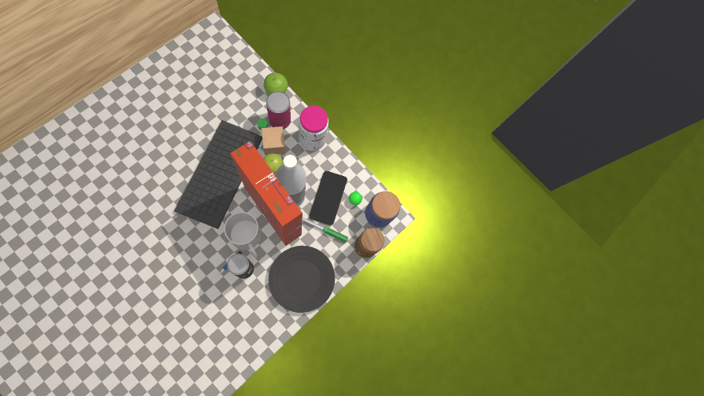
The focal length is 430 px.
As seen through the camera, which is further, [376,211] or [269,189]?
[376,211]

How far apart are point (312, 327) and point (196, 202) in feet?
3.097

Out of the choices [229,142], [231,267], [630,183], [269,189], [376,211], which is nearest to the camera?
[269,189]

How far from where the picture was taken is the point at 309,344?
6.216 feet

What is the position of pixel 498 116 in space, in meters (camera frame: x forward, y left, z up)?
(2.302, -0.786, 0.436)

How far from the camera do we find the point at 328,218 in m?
1.243

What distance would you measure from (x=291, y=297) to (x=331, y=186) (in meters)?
0.337

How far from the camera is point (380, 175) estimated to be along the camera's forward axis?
7.006 feet

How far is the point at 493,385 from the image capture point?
1.945 m

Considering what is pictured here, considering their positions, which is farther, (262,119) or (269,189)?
(262,119)

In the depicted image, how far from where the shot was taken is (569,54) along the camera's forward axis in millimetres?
2461

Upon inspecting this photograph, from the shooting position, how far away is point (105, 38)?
1146 mm

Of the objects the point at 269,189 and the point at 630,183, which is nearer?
the point at 269,189

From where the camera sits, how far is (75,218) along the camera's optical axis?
116.6 cm

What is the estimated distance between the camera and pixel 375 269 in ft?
6.607

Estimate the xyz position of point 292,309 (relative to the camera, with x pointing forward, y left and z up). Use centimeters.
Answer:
(115.9, 16.0, -30.0)

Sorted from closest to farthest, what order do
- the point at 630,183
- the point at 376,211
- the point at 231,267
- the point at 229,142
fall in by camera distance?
the point at 231,267
the point at 376,211
the point at 229,142
the point at 630,183

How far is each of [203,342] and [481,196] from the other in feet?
5.017

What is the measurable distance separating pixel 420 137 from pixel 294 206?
54.85 inches

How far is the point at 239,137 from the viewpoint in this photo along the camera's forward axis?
1263mm

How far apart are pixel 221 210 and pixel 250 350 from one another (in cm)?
38.6

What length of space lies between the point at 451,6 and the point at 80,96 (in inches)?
77.88

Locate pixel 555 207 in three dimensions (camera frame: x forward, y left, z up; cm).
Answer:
(220.7, -104.4, -4.6)
